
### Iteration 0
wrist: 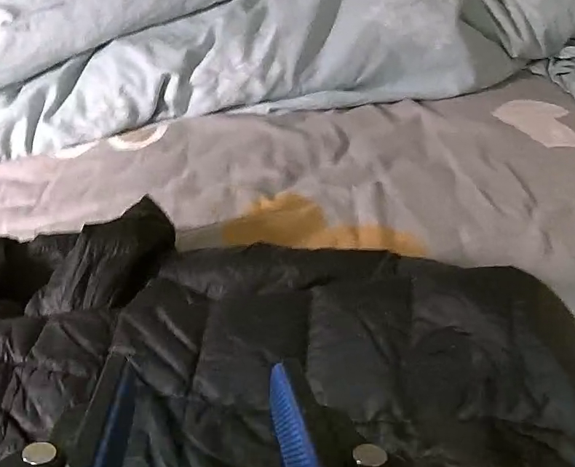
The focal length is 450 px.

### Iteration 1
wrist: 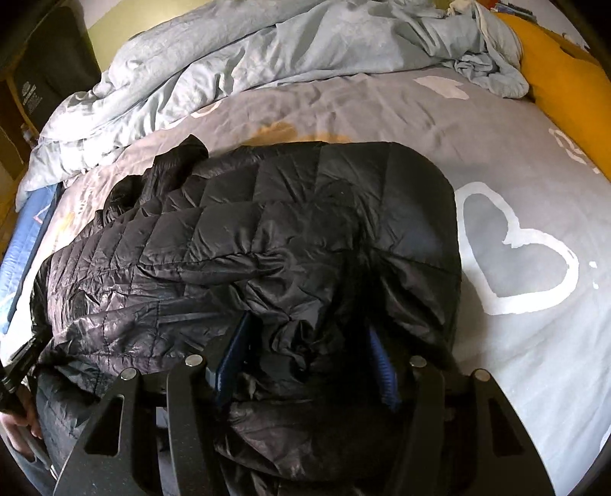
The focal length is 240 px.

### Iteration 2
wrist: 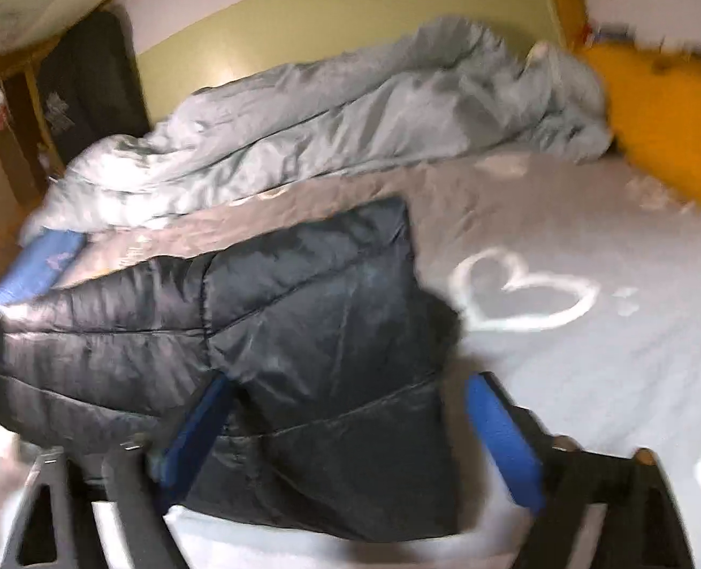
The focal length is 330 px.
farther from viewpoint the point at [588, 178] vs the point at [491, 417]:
the point at [588, 178]
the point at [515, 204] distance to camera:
0.390 meters
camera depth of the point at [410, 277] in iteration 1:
0.094 meters
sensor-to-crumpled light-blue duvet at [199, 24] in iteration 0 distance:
0.463 meters
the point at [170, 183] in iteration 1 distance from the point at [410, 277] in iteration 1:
0.222 meters
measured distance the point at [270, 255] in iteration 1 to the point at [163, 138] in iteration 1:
0.431 meters
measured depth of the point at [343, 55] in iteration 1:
0.312 meters
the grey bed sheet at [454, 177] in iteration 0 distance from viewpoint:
0.352 meters
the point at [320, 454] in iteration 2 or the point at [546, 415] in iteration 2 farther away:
the point at [546, 415] in iteration 2
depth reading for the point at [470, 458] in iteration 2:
0.167 meters
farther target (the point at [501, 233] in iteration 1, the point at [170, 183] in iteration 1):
the point at [170, 183] in iteration 1
